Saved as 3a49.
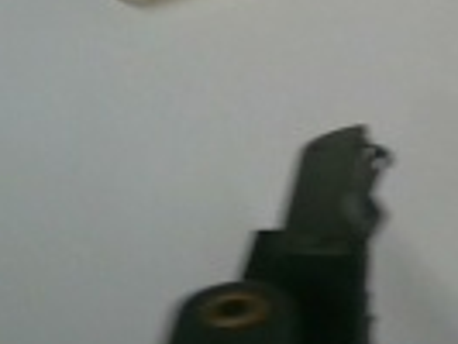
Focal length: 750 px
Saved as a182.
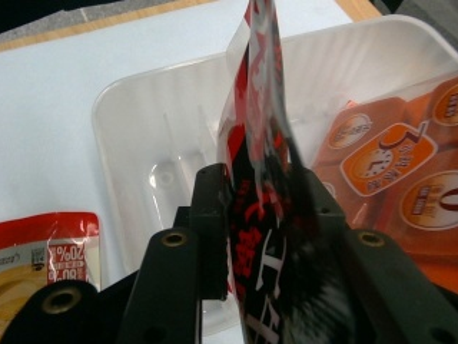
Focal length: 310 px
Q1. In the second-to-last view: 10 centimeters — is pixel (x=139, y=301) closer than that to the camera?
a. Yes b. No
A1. b. No

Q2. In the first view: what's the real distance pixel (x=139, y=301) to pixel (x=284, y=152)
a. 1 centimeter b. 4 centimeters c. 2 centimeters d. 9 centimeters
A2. b. 4 centimeters

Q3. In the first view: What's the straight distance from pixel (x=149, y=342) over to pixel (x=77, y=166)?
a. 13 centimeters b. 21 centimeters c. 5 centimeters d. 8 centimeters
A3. c. 5 centimeters

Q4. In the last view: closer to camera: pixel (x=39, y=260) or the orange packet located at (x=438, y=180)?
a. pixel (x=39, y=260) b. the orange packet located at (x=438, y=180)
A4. b. the orange packet located at (x=438, y=180)

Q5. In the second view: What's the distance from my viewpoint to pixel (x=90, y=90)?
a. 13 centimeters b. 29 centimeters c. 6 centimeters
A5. b. 29 centimeters

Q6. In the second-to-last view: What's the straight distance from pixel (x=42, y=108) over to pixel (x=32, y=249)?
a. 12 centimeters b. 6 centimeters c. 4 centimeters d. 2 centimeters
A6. c. 4 centimeters

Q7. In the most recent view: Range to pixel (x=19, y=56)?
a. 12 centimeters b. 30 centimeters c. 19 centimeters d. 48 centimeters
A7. b. 30 centimeters

